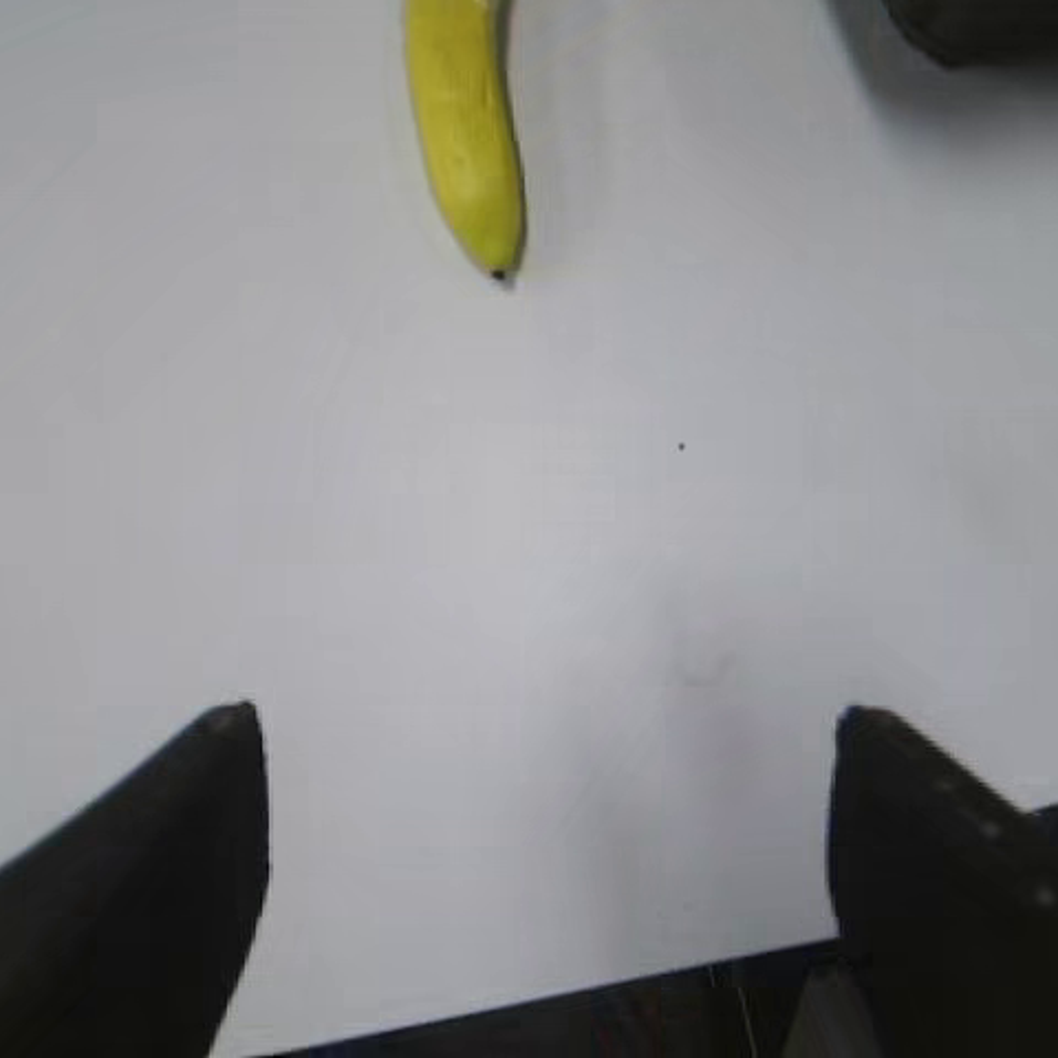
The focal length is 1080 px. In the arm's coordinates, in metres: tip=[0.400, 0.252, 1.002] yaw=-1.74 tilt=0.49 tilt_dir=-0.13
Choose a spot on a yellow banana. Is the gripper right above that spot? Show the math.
Yellow banana: at (459, 133)
Going straight down, the gripper lands at: (550, 693)
Error right in the picture: about -0.031 m
Error up in the picture: about 0.180 m
Picture right, in the arm's axes = (cos(yaw), sin(yaw)) = (cos(-1.74), sin(-1.74)) = (-0.168, -0.986)
Picture up, in the arm's axes = (-sin(yaw), cos(yaw)) = (0.986, -0.168)
Move = error right * picture right + error up * picture up = -0.031 * (-0.168, -0.986) + 0.180 * (0.986, -0.168) = (0.183, 0.000) m
Target = tip + move = (0.400, 0.252) + (0.183, 0.000) = (0.583, 0.252) m
Length of the move = sqrt(0.183^2 + 0.000^2) = 0.183 m
Lined up (within 0.02 m)? 0.183 >= 0.02, so no
